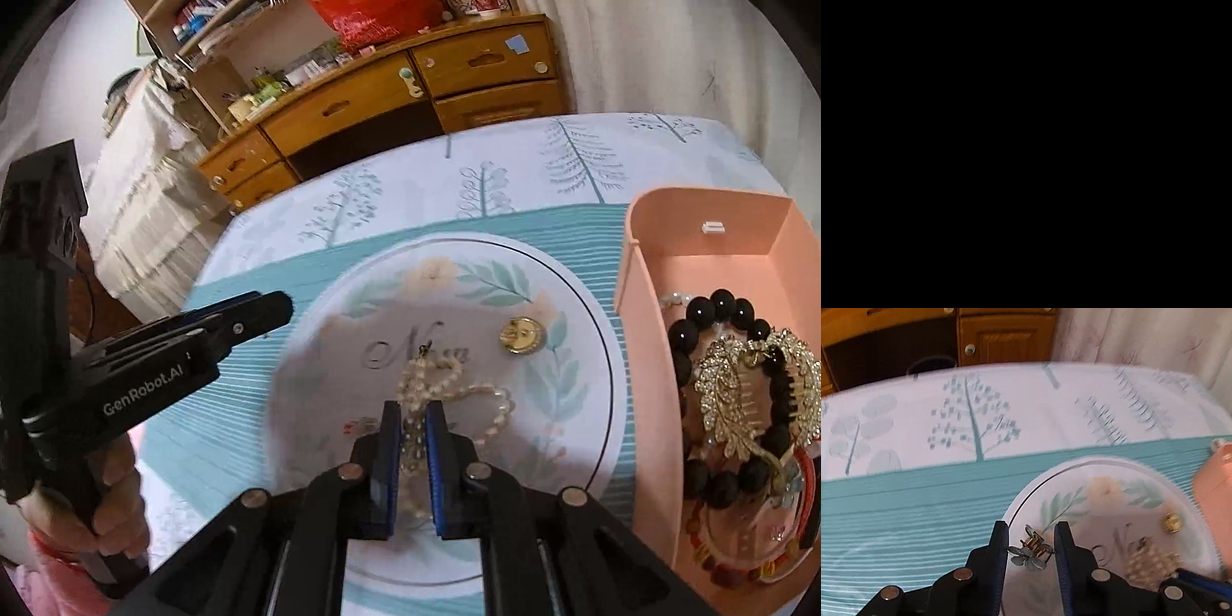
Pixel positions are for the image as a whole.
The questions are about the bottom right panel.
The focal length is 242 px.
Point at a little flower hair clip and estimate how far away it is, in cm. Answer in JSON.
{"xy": [1032, 550], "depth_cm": 15.9}
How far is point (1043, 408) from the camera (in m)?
0.24
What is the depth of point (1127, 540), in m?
0.17
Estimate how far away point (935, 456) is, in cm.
19.4
